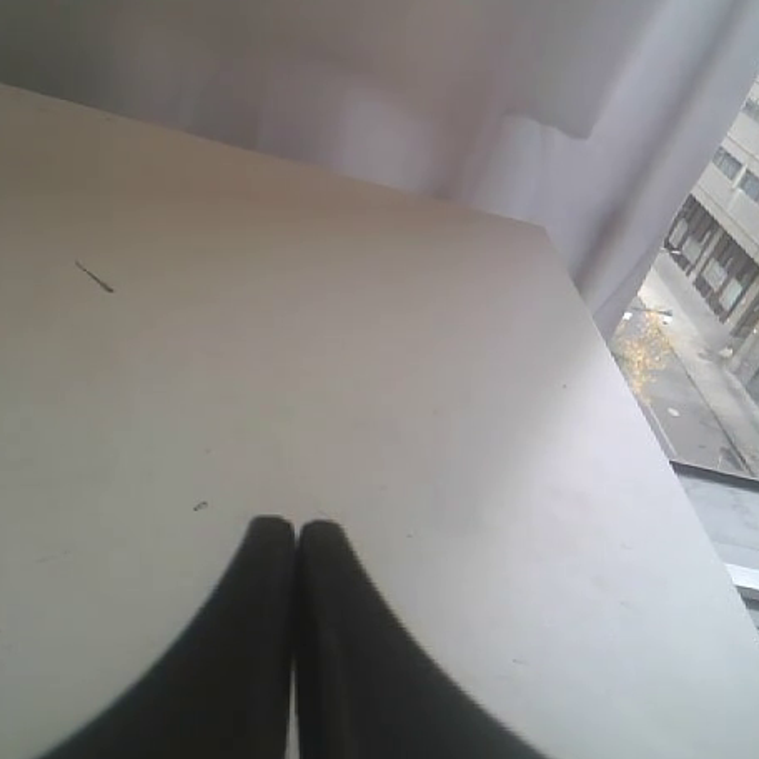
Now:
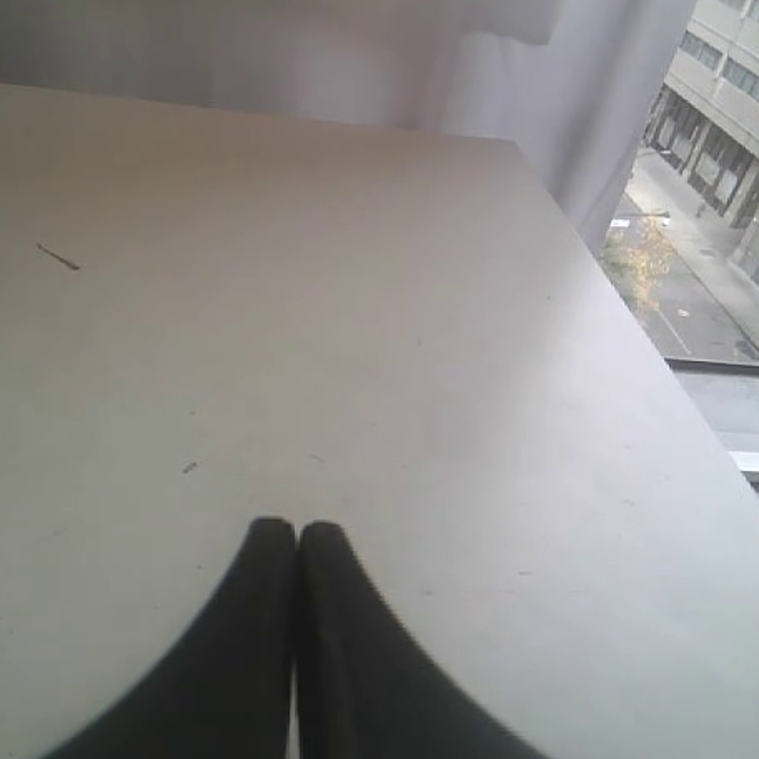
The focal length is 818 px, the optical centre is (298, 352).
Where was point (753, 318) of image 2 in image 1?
[741, 428]
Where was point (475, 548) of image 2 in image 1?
[472, 629]
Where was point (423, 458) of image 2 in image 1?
[429, 530]
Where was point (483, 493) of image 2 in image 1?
[485, 574]
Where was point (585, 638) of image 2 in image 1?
[572, 736]
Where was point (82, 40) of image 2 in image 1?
[140, 67]
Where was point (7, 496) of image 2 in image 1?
[20, 509]
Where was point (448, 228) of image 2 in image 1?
[472, 303]
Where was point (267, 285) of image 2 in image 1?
[292, 333]
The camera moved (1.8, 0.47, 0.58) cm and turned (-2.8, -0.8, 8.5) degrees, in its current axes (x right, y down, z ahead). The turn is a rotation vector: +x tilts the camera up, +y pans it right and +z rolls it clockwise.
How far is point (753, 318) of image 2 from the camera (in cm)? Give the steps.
Match in image 1: (741, 428)
Lens distortion: small
With the camera's turn undone = (741, 428) rotated by (2.8, 0.8, -8.5) degrees = (759, 321)
Parallax in x = 759 - 753 = 6 px, too small to triangulate
Depth by eye ≈ 210.3 cm
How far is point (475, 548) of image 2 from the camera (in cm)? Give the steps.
Match in image 1: (472, 629)
Lens distortion: small
With the camera's turn undone = (472, 629) rotated by (2.8, 0.8, -8.5) degrees = (517, 557)
Parallax in x = 517 - 475 = 42 px
Pixels from centre = 517 - 298 = 219 px
Depth = (focal length × move right - pixels from centre × move ahead) / parallax = (818 × 1.8 - 219 × 0.58) / 42 = (1472.4 - 127.02) / 42 = 1345.38 / 42 = 32.0 cm
